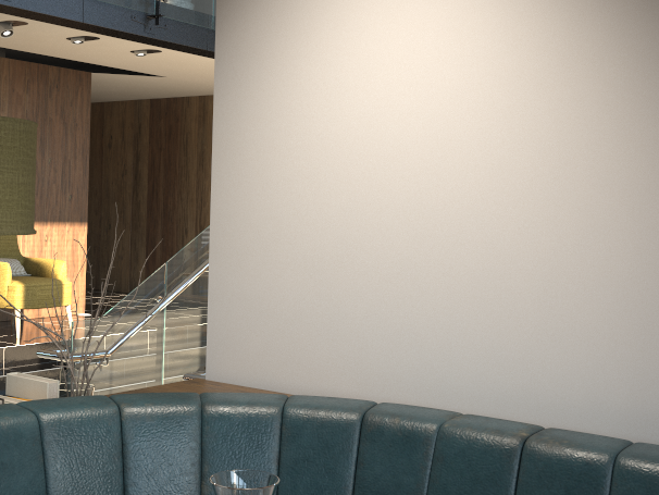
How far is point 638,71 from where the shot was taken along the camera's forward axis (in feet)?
6.12

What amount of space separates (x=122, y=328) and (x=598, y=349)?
4.36m

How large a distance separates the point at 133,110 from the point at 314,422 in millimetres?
11803

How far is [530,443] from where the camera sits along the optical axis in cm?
182

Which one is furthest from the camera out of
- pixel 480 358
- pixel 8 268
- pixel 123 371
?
pixel 8 268

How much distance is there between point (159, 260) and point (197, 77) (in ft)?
10.3

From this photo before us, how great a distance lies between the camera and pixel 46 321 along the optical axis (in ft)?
32.6

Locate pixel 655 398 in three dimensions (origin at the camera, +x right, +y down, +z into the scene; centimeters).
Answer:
(62, 29, 186)

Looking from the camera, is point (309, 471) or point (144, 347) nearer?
point (309, 471)

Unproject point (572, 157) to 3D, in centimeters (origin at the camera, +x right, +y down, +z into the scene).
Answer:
(49, -18, 194)

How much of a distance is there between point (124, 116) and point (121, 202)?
1207 mm

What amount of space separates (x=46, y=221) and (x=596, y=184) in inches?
354

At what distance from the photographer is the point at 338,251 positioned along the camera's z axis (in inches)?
89.2

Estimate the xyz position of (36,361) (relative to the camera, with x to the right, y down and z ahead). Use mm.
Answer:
(-2556, 995, 8367)

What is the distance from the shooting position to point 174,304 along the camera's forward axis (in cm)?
625

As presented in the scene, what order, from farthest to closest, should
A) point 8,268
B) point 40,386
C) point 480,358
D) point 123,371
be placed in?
point 8,268 → point 123,371 → point 40,386 → point 480,358

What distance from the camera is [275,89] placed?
7.76 ft

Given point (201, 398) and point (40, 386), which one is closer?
point (201, 398)

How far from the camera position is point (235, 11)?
7.99ft

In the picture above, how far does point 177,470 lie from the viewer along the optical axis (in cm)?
198

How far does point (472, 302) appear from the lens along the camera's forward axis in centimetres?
207

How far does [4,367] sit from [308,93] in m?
6.53

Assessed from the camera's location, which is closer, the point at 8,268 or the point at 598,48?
the point at 598,48
